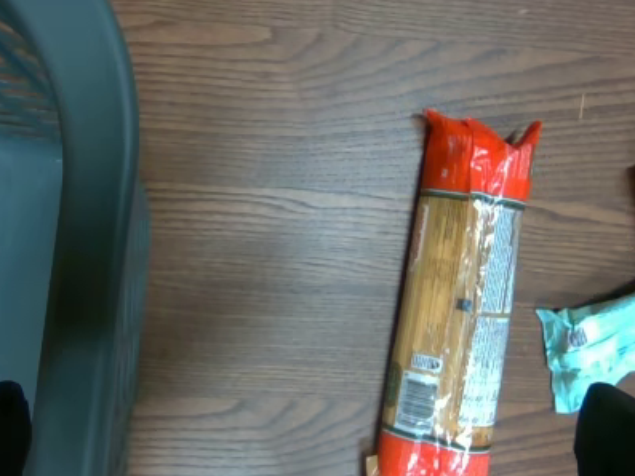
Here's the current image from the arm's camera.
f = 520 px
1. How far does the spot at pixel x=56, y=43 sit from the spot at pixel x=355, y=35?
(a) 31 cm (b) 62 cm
a
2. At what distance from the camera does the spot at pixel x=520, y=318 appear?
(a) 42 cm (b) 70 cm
a
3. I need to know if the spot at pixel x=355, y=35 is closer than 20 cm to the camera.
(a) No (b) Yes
a
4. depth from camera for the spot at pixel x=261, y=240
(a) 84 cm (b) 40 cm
b
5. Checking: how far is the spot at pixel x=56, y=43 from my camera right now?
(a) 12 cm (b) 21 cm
a
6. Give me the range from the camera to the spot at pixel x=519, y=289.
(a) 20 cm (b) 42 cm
b
